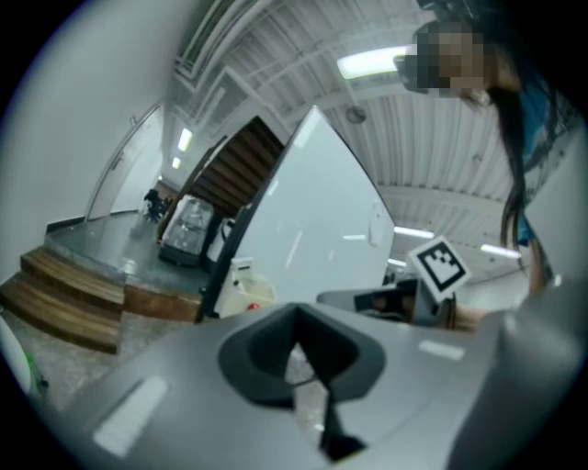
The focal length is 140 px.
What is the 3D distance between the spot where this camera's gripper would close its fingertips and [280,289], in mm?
295

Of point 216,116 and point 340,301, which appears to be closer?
point 340,301

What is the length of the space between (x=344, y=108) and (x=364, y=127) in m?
0.377

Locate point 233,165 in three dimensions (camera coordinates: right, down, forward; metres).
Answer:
(-1.225, -1.343, 2.428)

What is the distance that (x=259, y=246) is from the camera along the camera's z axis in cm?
33.7

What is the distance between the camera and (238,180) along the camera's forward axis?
262.8cm

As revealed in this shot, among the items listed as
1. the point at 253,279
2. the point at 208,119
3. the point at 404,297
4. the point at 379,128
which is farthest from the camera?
the point at 208,119

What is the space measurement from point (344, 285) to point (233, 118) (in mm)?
2968

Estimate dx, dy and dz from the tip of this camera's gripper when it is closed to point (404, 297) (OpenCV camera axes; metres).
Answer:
(0.120, 0.022, 0.021)

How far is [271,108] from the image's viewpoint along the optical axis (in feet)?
5.171

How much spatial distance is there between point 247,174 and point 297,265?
2808 mm

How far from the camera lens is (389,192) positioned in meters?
2.430

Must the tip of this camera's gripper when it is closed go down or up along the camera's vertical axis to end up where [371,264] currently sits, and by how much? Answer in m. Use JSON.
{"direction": "down", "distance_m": 0.129}

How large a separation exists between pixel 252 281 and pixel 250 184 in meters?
2.898

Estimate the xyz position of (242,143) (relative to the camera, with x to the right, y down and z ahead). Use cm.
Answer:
(-97.3, -162.7, 214.4)

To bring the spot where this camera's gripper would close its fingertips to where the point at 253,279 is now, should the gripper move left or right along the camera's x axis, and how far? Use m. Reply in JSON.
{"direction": "left", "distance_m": 0.103}

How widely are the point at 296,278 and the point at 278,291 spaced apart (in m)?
0.067

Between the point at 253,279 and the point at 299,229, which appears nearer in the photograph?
the point at 253,279

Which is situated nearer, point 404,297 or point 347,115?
point 404,297

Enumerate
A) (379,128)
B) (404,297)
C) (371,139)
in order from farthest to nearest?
(371,139), (379,128), (404,297)

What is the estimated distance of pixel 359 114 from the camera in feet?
4.577

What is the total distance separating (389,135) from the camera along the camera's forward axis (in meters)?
1.470

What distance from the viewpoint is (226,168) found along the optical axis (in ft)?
8.097

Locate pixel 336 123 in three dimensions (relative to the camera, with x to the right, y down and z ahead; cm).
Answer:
(60.2, -165.2, 170.3)

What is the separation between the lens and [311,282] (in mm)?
454

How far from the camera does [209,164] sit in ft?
7.345

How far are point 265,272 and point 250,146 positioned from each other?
2.644 meters
